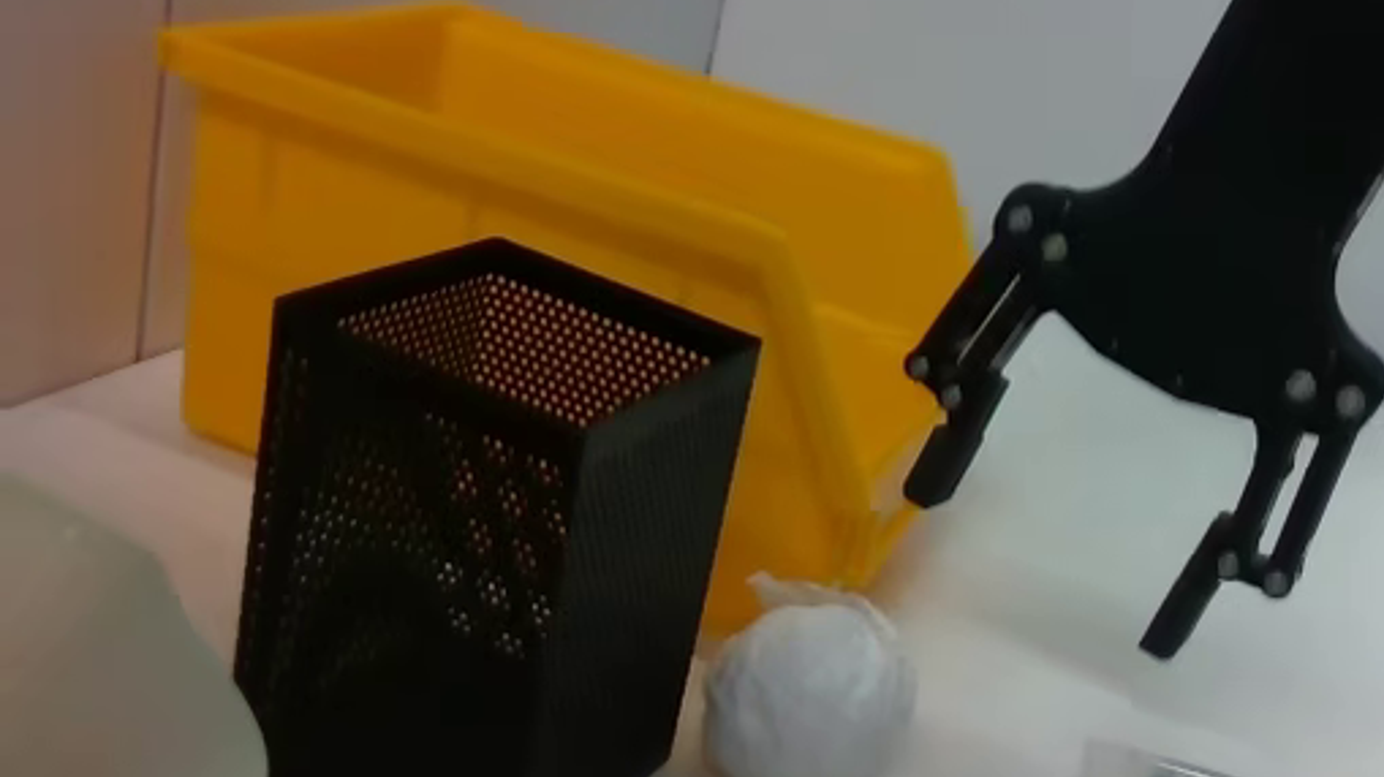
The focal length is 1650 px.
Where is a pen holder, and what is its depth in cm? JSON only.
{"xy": [477, 555], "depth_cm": 31.3}
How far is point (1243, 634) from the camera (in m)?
0.528
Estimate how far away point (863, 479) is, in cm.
41.5
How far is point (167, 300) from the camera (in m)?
0.534
